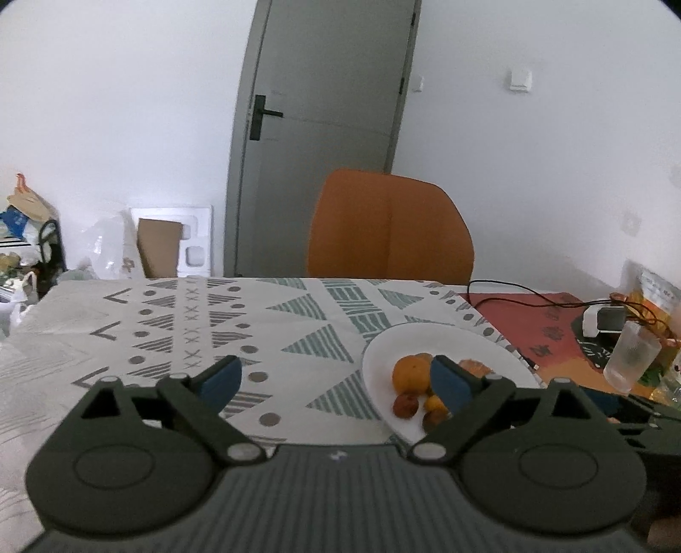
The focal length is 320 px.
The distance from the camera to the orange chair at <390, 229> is 32.1 inches.
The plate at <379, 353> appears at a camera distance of 12.5 inches.
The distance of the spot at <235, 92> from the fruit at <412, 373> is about 59.8 inches.
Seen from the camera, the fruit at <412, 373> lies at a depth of 11.4 inches.
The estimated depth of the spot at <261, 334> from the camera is 14.1 inches.
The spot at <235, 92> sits 50.2 inches from the camera.
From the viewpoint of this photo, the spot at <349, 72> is 54.3 inches away.
